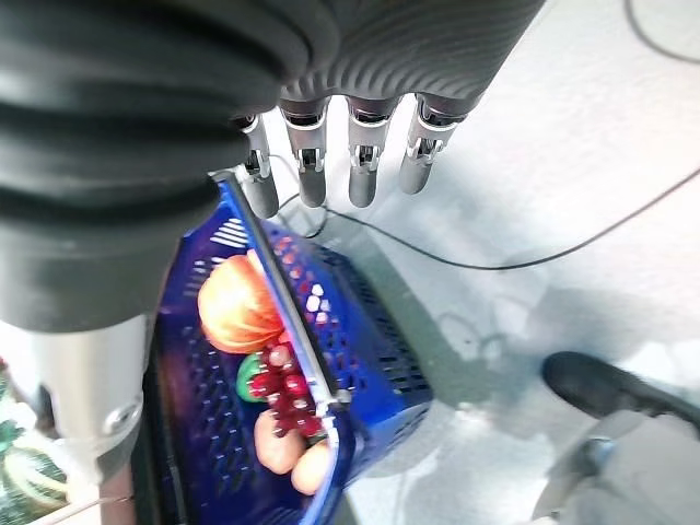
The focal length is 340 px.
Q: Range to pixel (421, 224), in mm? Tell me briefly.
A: The distance between the lens and pixel (421, 224) is 701 mm.
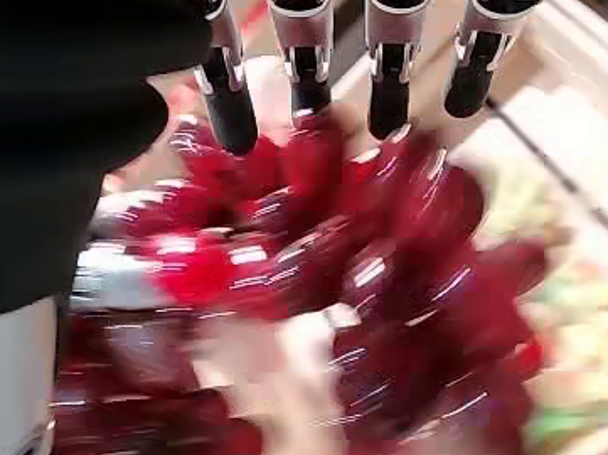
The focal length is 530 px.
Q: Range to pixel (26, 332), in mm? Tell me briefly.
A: The distance between the lens and pixel (26, 332) is 75 mm.
